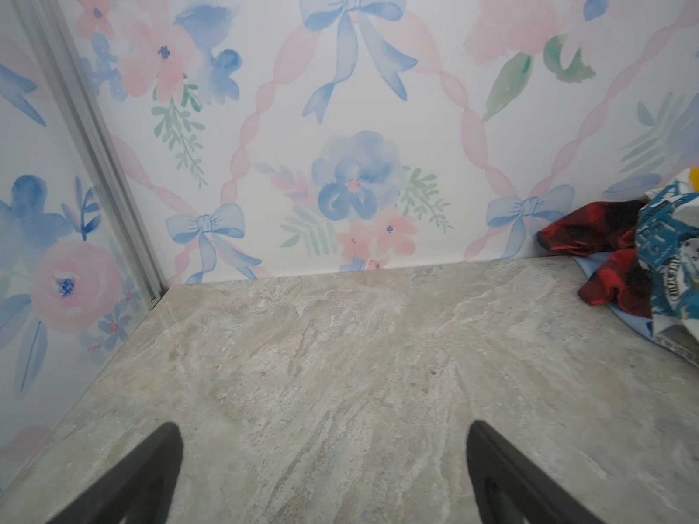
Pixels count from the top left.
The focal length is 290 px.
Prompt: Figure out whether point column 422, row 160 or point column 122, row 498 is nearer the camera.
Response: point column 122, row 498

Prompt: Is the camera more than 200 mm away from point column 274, row 464? Answer yes or no.
Response: yes

Prompt: Estimate depth: point column 540, row 205. Give it in mm. Number only.
Response: 541

Prompt: need distance point column 540, row 205 to point column 106, row 493
Give it in mm. Number only.
Response: 630

Prompt: What's the as-the-crow-flies distance from point column 274, row 464 to point column 269, row 356? Give it in mm. Number only.
Response: 127

Prompt: Which is farther from the spot the photo was taken from, point column 269, row 356 or point column 628, row 176?
Response: point column 628, row 176

